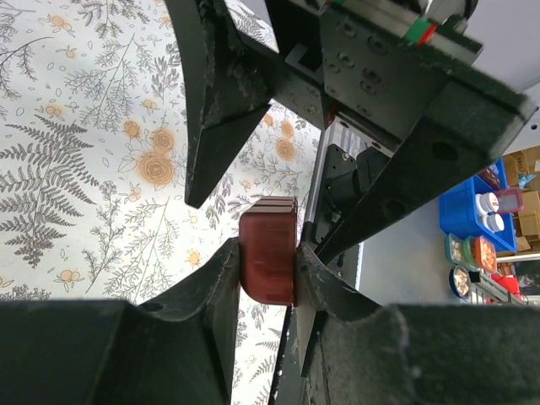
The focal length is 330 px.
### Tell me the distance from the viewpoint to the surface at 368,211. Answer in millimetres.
125 millimetres.

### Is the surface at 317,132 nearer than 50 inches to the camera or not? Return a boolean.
True

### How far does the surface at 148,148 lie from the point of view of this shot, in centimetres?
40.5 centimetres.

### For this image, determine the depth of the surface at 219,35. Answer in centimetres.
12.4 centimetres.

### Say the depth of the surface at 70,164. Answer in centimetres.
34.9 centimetres.

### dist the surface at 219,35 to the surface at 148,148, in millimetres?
310 millimetres.

